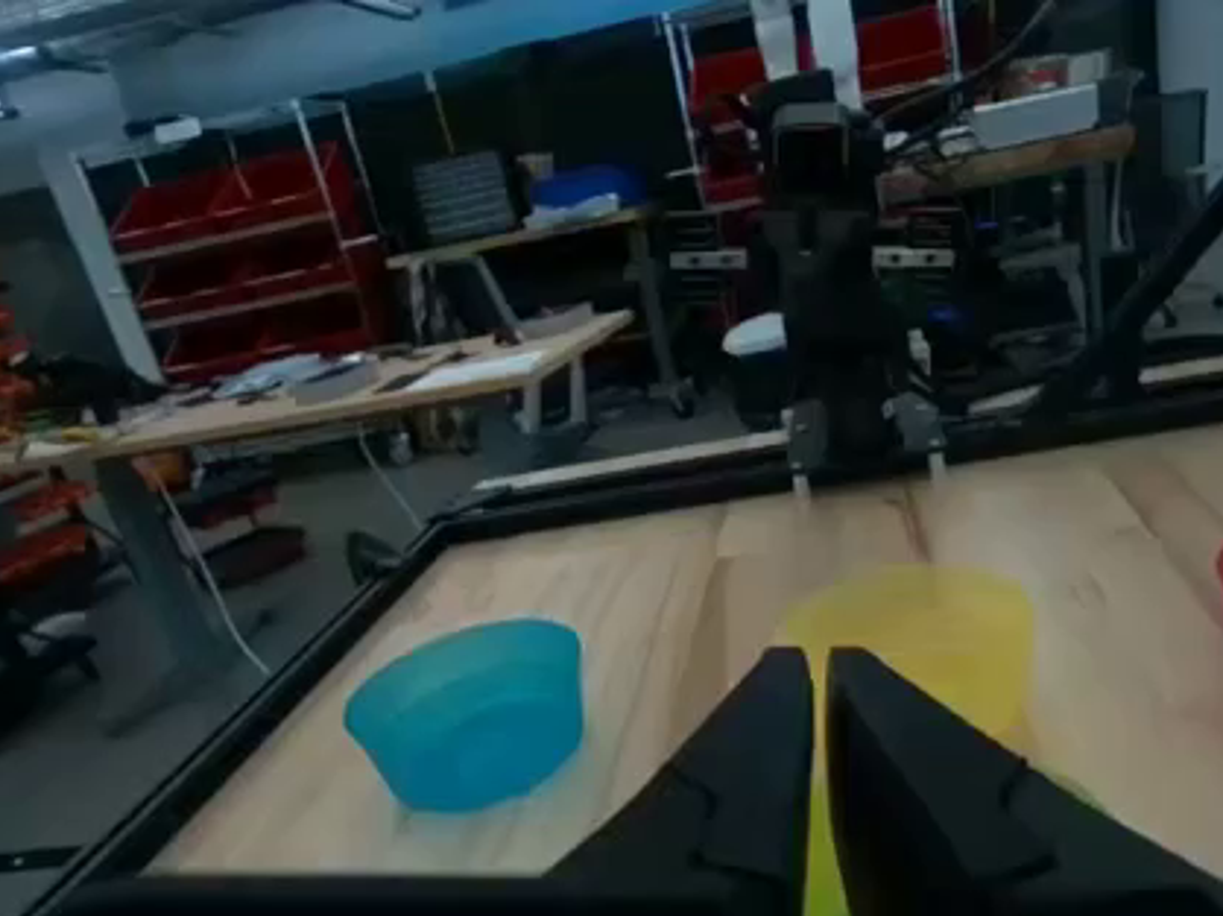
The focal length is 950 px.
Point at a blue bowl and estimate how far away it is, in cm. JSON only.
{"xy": [463, 721], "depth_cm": 47.8}
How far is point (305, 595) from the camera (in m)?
3.10
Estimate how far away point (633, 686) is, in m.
0.52
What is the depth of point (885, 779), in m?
0.08
